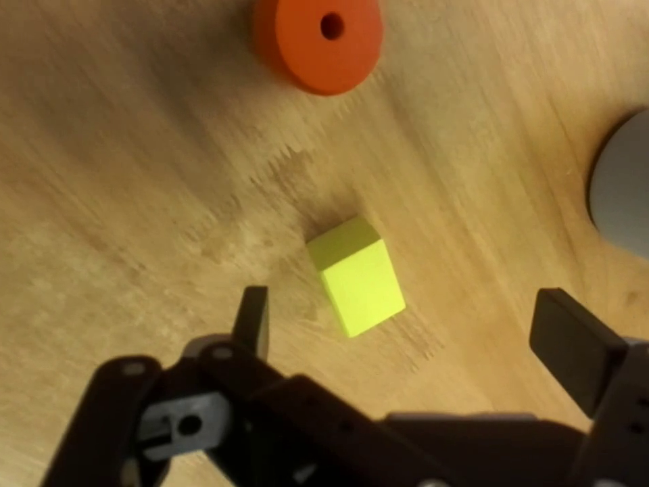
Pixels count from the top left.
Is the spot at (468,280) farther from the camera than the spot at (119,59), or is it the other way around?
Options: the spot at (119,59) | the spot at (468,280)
the spot at (468,280)
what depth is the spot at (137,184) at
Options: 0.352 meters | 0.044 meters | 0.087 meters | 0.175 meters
0.175 meters
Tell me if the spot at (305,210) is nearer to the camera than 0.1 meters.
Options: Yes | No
No
